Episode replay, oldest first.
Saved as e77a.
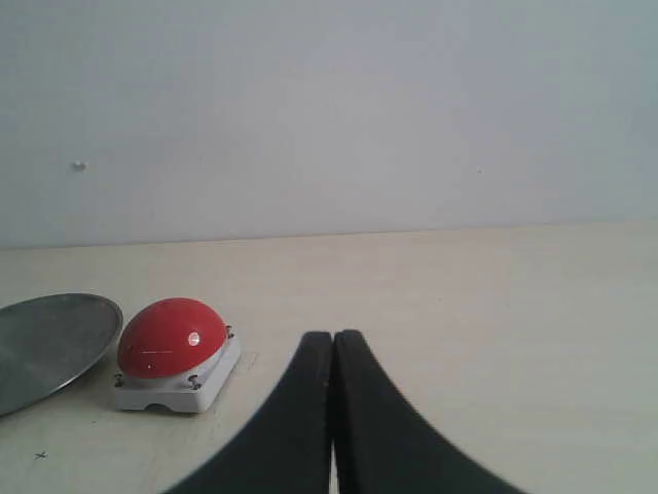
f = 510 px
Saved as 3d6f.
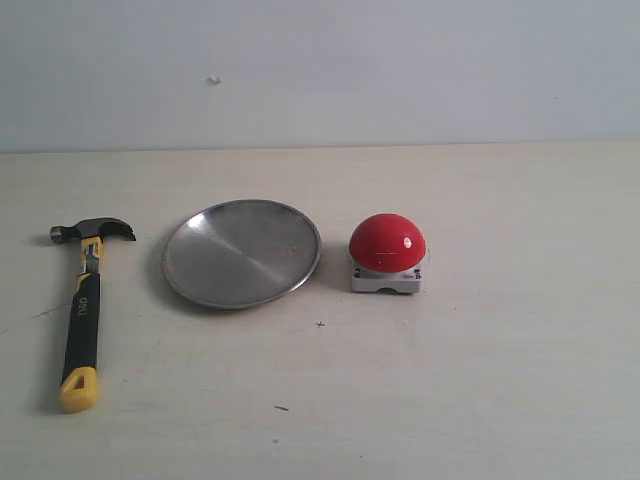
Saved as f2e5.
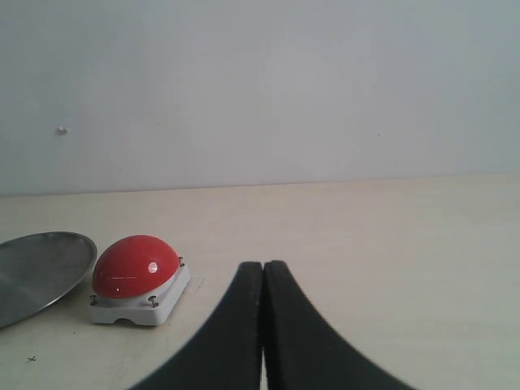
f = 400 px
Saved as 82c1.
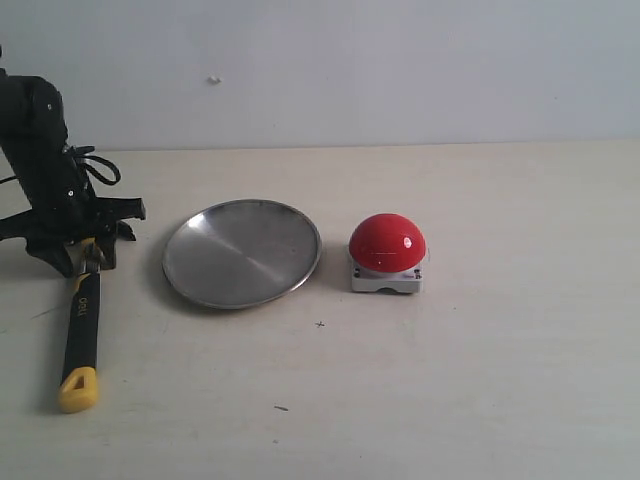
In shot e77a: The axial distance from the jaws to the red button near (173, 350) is 9.8 inches.
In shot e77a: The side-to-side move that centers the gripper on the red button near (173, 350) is 4.8 inches to the left.
